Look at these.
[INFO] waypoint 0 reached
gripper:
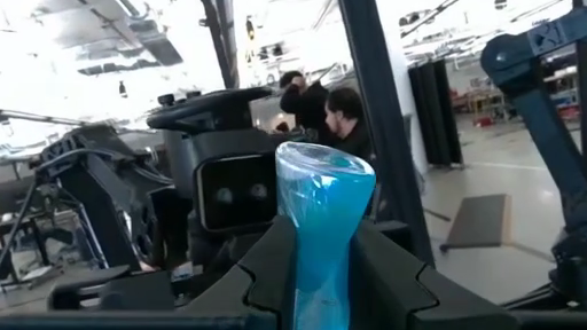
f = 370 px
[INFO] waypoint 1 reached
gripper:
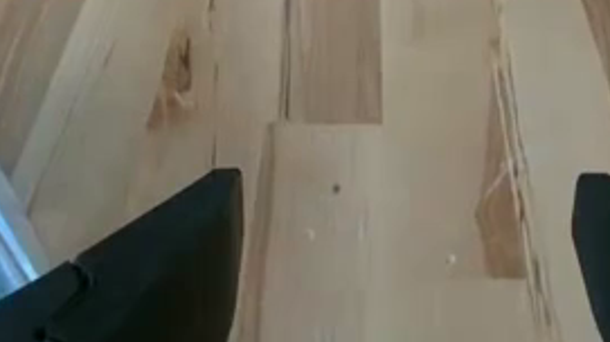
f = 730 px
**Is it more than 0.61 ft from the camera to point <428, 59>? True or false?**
true

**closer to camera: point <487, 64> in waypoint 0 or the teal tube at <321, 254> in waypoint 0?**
the teal tube at <321, 254> in waypoint 0

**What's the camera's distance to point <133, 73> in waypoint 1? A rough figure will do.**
1 ft

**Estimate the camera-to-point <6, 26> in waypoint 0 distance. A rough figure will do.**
11 ft

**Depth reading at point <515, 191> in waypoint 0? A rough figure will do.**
14 ft

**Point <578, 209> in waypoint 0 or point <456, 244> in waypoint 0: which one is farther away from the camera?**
point <456, 244> in waypoint 0

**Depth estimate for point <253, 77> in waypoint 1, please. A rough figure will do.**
1 ft

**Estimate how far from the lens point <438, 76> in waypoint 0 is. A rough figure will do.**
16 ft

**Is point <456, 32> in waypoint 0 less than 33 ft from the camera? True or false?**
true

